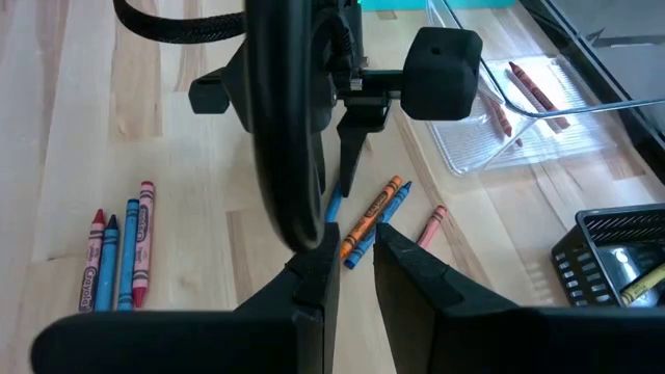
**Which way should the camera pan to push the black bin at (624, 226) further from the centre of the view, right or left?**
Left.

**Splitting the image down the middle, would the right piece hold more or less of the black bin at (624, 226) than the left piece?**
More.

